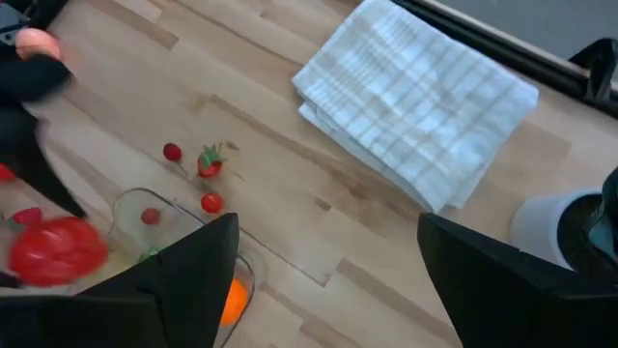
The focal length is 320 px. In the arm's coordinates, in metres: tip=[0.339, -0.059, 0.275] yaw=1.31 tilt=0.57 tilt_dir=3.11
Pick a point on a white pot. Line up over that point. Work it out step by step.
White pot: pixel (550, 227)
Where the gripper would land: (350, 232)
Gap right in the image ~ 0.193 m
Gap up in the image ~ 0.004 m
Image right, in the arm's axes = (cos(yaw), sin(yaw)) = (cos(1.31), sin(1.31)) = (0.258, 0.966)
Image up, in the arm's axes = (-sin(yaw), cos(yaw)) = (-0.966, 0.258)
Move = gap right * image right + gap up * image up = 0.193 * (0.258, 0.966) + 0.004 * (-0.966, 0.258) = (0.046, 0.187) m
New position = tip + move = (0.339, -0.059) + (0.046, 0.187) = (0.385, 0.128) m
Length of the move = sqrt(0.046**2 + 0.187**2) = 0.193 m
Lined up before the move (within 0.02 m)? 0.193 >= 0.02, so no
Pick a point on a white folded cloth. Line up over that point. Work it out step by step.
White folded cloth: pixel (415, 97)
Where the gripper would land: (350, 232)
Gap right in the image ~ 0.085 m
Gap up in the image ~ 0.162 m
Image right, in the arm's axes = (cos(yaw), sin(yaw)) = (cos(1.31), sin(1.31)) = (0.258, 0.966)
Image up, in the arm's axes = (-sin(yaw), cos(yaw)) = (-0.966, 0.258)
Move = gap right * image right + gap up * image up = 0.085 * (0.258, 0.966) + 0.162 * (-0.966, 0.258) = (-0.135, 0.124) m
New position = tip + move = (0.339, -0.059) + (-0.135, 0.124) = (0.204, 0.065) m
Length of the move = sqrt((-0.135)**2 + 0.124**2) = 0.183 m
Lined up before the move (within 0.02 m)? 0.183 >= 0.02, so no
